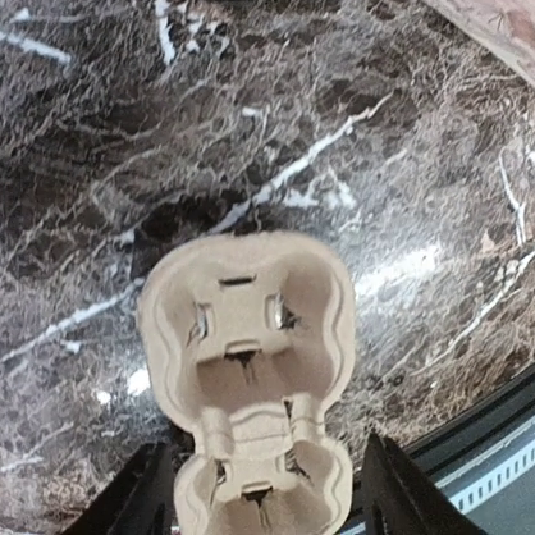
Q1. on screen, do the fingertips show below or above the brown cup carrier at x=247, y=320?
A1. below

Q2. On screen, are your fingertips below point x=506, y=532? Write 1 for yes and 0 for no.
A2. 0

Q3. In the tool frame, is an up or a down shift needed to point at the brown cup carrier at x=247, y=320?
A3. down

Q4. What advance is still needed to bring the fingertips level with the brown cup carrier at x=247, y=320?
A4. approx. 0.143 m

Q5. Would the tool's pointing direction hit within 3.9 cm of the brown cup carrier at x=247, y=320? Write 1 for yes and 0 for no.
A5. 0

